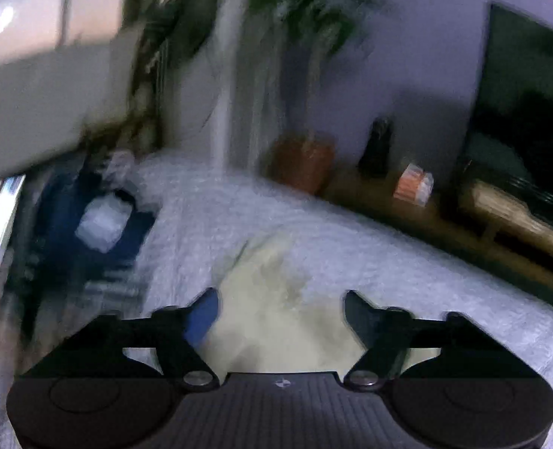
Q: Is it the case that the spot at pixel (276, 201) is closer to the camera than the spot at pixel (454, 141)? Return JSON.
A: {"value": true}
Q: Please estimate how far the spot at pixel (234, 233) lies from the spot at pixel (54, 309). (in mm) Return JSON.
A: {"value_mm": 297}
Q: Looking at this photo, what's the depth of the spot at pixel (234, 233) (mm)? Return JSON.
A: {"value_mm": 440}
Q: depth of the spot at pixel (519, 255)
(in mm) Return JSON.
A: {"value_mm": 667}
Q: How far into the scene is the spot at pixel (54, 309), counting from the camera (mm)? Return JSON.
A: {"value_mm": 262}
Q: farther from camera: the spot at pixel (298, 29) or the spot at pixel (282, 214)? Return JSON.
A: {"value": "spot at pixel (298, 29)"}
Q: Tell me the distance between the spot at pixel (298, 29) and the spot at pixel (454, 141). (in mm) Return JSON.
A: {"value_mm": 794}
